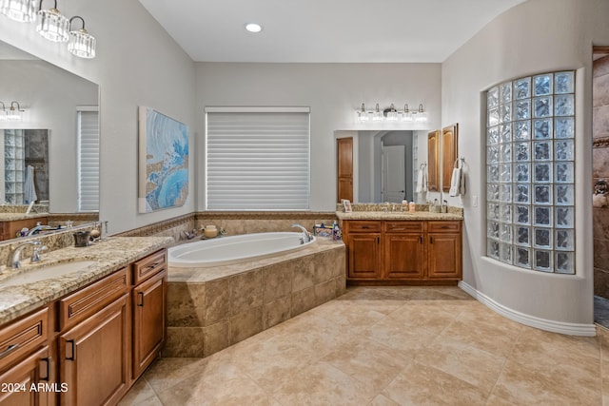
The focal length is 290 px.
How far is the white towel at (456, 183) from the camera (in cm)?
340.4
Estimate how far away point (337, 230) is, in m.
3.594
